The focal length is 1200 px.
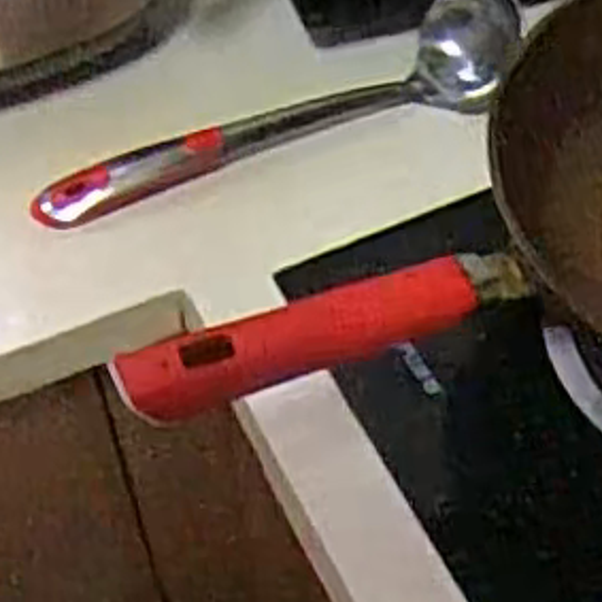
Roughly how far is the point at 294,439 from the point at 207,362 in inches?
6.26

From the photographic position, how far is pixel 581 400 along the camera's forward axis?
0.729m

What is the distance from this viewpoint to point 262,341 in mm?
544

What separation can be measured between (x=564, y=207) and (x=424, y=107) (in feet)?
0.500

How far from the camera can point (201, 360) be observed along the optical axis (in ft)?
1.795

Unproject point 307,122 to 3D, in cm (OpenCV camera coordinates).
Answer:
(0.5, -13.1, 87.5)

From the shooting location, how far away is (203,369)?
549 mm

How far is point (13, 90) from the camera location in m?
0.848

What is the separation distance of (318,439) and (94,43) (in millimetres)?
316

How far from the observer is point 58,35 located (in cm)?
82.1

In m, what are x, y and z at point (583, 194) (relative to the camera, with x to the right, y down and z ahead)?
(0.184, -0.069, 0.773)

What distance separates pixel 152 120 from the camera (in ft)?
3.140

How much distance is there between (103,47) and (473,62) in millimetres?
269

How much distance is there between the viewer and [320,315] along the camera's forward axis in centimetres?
54.7

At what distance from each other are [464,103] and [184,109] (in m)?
0.223

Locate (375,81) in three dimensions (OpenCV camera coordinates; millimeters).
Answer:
(54, -160, 873)

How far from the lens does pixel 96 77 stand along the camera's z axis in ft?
2.847

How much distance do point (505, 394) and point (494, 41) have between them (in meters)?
0.277
